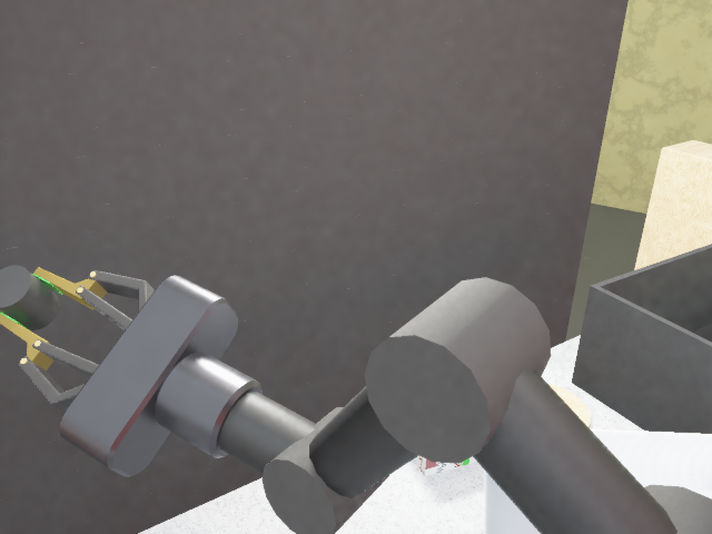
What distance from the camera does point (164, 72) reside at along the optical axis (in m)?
0.610

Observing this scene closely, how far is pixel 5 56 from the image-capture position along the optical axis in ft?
1.748

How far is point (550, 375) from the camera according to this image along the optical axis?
0.745 m

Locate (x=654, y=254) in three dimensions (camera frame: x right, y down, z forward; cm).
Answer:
(84.1, -3.6, 188.2)

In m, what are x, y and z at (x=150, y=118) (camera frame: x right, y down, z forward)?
(-0.190, -0.137, 0.619)

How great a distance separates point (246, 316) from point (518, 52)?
1.584ft

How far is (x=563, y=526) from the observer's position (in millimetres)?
258

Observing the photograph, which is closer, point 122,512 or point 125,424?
point 125,424

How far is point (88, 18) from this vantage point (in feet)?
1.829

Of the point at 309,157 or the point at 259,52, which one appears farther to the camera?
the point at 309,157

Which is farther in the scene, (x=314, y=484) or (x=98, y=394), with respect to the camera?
(x=98, y=394)

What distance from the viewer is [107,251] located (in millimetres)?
642

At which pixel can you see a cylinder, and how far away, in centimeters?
(27, 298), 49.8 centimeters

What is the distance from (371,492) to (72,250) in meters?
0.375

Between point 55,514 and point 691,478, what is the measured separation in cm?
63.5

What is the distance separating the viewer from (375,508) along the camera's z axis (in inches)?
22.23

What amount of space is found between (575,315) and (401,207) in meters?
1.919

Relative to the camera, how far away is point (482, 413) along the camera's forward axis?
25.0 cm
